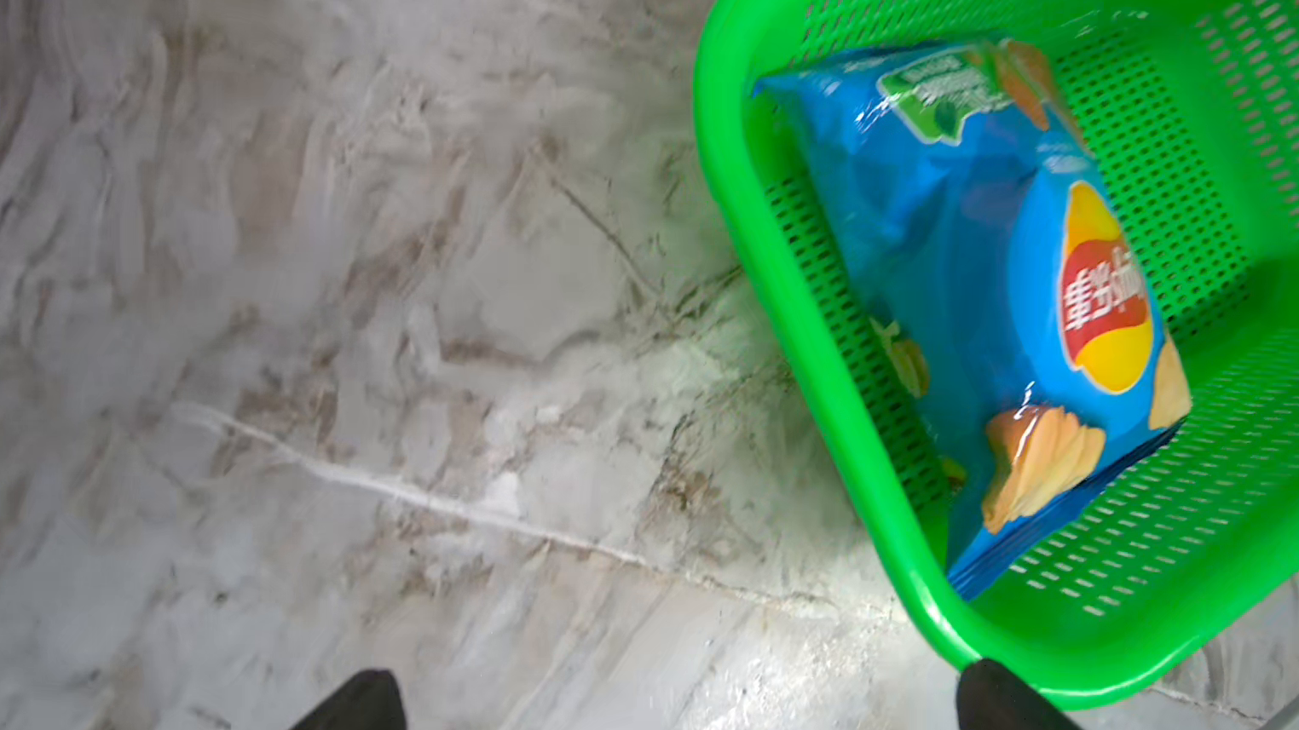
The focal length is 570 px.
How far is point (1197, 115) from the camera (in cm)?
34.3
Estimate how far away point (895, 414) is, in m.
0.281
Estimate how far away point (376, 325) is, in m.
0.248
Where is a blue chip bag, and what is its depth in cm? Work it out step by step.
Position in the image: (997, 281)
Edge pixels: (899, 50), (1081, 510)
Size in pixels = √((1081 − 899)² + (510 − 50)²) = 495 px
Actual size ≈ 18.5 cm
Depth = focal length × actual size ÷ size in pixels = 570 × 18.5 ÷ 495 = 21.3 cm
